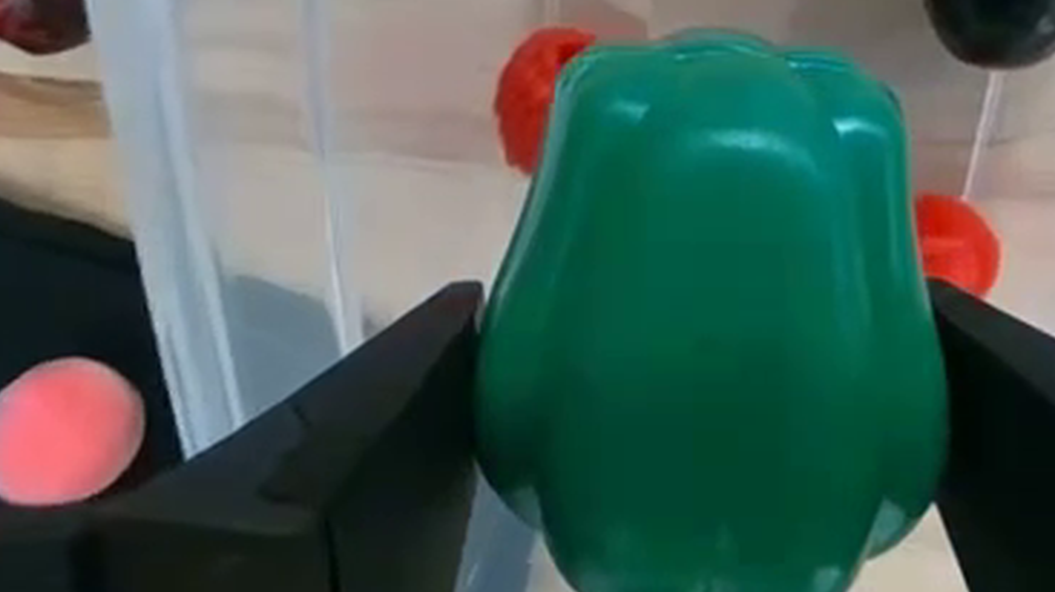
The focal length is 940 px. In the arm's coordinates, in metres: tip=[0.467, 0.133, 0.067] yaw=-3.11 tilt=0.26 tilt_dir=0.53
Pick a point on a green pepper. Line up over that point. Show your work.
Green pepper: at (711, 415)
Going straight down, the gripper lands at: (706, 325)
Offset right in the image ≈ 0.004 m
Offset up in the image ≈ 0.012 m, ignoring height (the point only appears below the landing spot because of the viewpoint)
Image right, in the arm's axes = (cos(yaw), sin(yaw)) = (cos(-3.11), sin(-3.11)) = (-1.000, -0.032)
Image up, in the arm's axes = (-sin(yaw), cos(yaw)) = (0.032, -1.000)
Move = offset right × image right + offset up × image up = 0.004 × (-1.000, -0.032) + 0.012 × (0.032, -1.000) = (-0.004, -0.012) m
New position = tip + move = (0.467, 0.133) + (-0.004, -0.012) = (0.463, 0.121) m
Length of the move = √((-0.004)² + (-0.012)²) = 0.013 m
Lined up to begin with (within 0.02 m)? 0.013 < 0.02, so yes
